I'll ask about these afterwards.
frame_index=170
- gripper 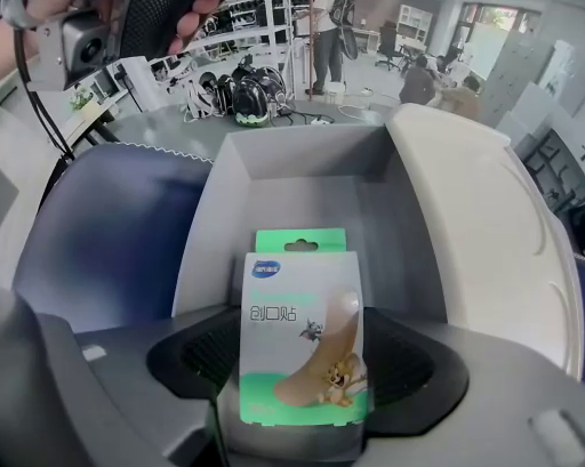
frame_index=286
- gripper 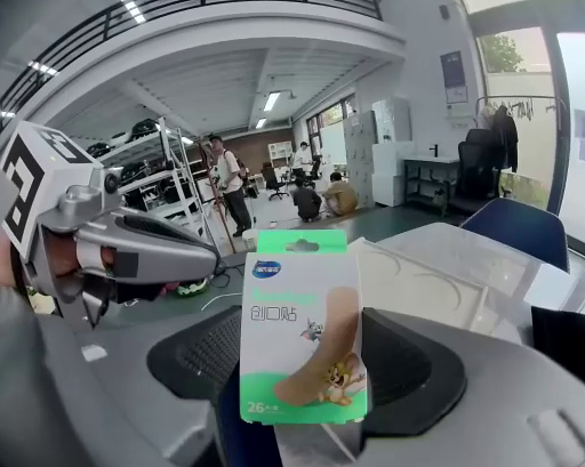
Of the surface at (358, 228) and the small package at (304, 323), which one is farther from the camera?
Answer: surface at (358, 228)
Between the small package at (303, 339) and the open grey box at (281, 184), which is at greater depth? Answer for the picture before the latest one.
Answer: open grey box
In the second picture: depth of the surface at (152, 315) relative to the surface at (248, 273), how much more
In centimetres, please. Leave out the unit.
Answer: 122.4
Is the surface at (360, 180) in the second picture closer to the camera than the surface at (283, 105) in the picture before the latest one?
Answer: nope
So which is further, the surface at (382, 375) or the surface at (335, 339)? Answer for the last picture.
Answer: surface at (335, 339)
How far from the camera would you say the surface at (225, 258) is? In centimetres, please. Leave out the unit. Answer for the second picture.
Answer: 203.5
